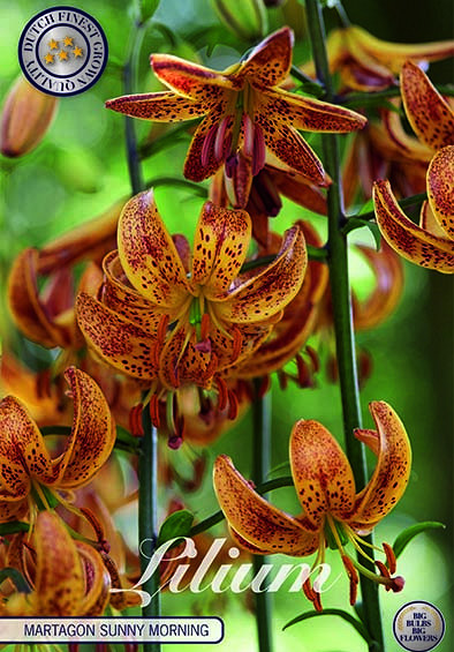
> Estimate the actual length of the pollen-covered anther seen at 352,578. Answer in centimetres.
approximately 1.2 cm
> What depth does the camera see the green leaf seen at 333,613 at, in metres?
approximately 0.365 m
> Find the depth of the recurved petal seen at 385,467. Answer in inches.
approximately 14.0 in
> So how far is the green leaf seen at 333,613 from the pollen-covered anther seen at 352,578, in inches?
approximately 0.4 in
